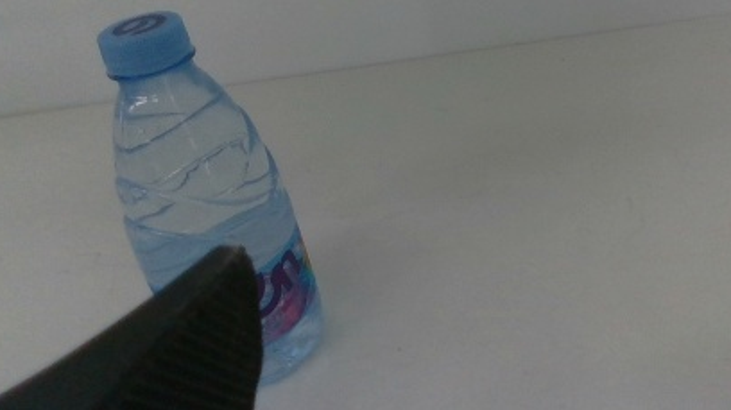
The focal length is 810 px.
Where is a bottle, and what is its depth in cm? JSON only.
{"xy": [201, 190], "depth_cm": 31.4}
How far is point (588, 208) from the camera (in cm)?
43.3
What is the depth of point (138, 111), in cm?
30.6
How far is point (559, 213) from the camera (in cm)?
43.2
